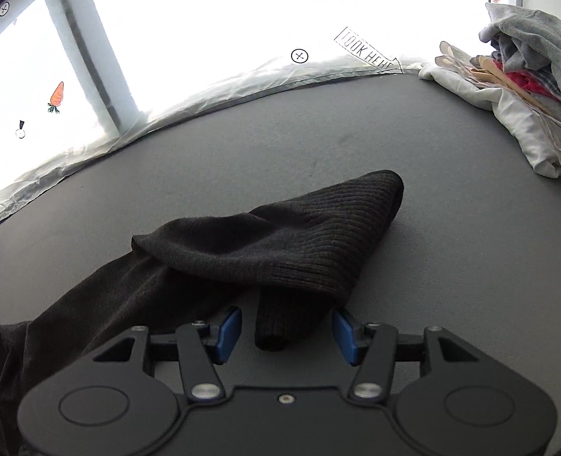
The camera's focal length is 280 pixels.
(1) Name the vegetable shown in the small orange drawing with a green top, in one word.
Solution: Carrot
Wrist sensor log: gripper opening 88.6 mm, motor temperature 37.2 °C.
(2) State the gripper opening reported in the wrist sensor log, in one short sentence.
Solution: The gripper opening is 88.6 mm.
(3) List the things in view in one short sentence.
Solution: A dark knit garment, a gripper with blue-tipped fingers, a pile of cloth items and a white sheet with small drawings are on or around a grey surface.
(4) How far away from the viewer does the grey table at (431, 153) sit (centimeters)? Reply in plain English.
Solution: 25.4 centimetres, roughly.
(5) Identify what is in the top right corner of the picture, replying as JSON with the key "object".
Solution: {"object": "pile of cloth items"}
